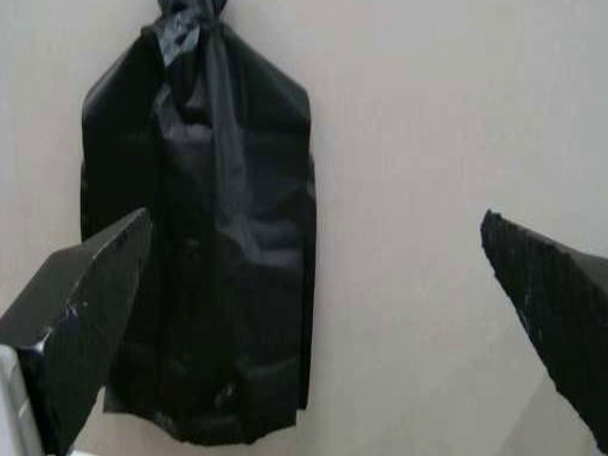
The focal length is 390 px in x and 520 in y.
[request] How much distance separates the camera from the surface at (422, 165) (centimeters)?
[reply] 48.1 centimetres
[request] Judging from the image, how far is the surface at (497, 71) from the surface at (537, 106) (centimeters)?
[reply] 5.7 centimetres
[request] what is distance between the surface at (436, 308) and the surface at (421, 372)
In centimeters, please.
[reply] 7.3 centimetres
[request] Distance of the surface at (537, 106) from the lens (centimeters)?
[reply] 46.3 centimetres
